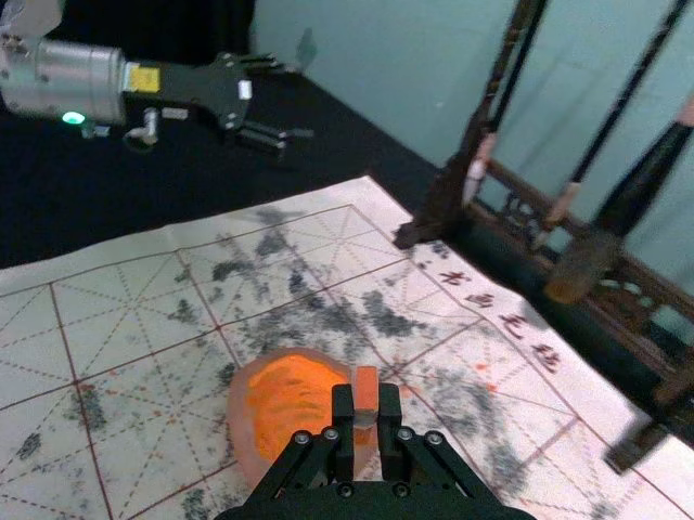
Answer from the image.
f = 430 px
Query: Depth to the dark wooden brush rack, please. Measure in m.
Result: 0.30 m
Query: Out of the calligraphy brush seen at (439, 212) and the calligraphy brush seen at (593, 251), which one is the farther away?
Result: the calligraphy brush seen at (439, 212)
